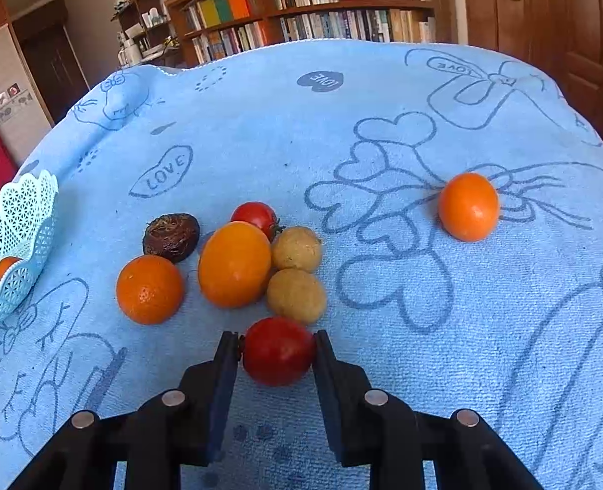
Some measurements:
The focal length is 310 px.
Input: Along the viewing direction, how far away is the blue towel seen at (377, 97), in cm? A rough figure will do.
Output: roughly 30 centimeters
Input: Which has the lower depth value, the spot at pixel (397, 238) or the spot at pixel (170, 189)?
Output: the spot at pixel (397, 238)
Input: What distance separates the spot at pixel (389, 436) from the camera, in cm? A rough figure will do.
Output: roughly 6 centimeters
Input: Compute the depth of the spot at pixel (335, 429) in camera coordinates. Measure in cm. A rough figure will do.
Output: roughly 7 centimeters
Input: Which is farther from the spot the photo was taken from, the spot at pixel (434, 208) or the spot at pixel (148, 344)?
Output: the spot at pixel (434, 208)
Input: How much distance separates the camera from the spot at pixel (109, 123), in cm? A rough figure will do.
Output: roughly 37 centimeters
